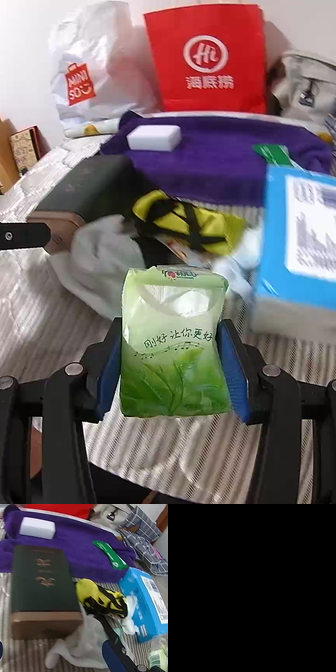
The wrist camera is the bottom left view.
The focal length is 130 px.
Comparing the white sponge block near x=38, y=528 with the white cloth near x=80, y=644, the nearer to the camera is the white cloth.
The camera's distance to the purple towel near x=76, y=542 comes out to 35 cm.
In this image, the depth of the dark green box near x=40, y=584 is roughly 14 cm.
